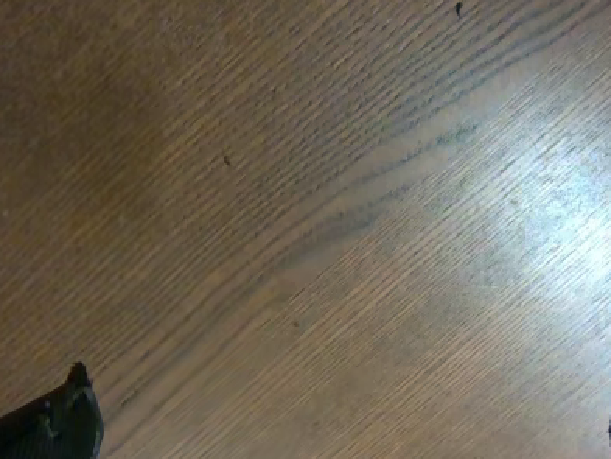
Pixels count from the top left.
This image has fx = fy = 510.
Checking: how far is the point at (218,176) from my camera right now?
a) 19.6 inches
b) 11.6 inches
c) 6.9 inches
-> c
Depth estimate for the point at (97,226), please.
a) 14.7 inches
b) 6.9 inches
c) 31.4 inches
-> b
Along the viewing direction, how far away is the point at (196,5)?
a) 6.2 inches
b) 3.8 inches
c) 2.4 inches
-> a
How far off is the point at (193,182) from whoever took this picture?
a) 6.9 inches
b) 3.8 inches
-> a
depth check: the point at (583,327) vs the point at (34,39), which is farther
a) the point at (583,327)
b) the point at (34,39)
-> a
